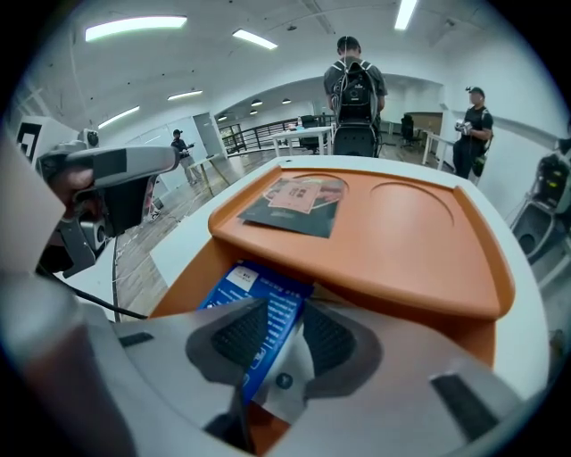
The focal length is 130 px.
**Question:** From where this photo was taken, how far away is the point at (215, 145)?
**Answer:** About 453 cm.

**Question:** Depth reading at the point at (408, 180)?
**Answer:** About 12 cm.

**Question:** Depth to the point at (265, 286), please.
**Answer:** About 12 cm.

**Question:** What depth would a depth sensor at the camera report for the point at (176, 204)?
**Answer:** About 266 cm.

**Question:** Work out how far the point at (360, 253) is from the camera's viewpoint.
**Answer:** About 7 cm.

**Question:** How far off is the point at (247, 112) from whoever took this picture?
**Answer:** About 402 cm.

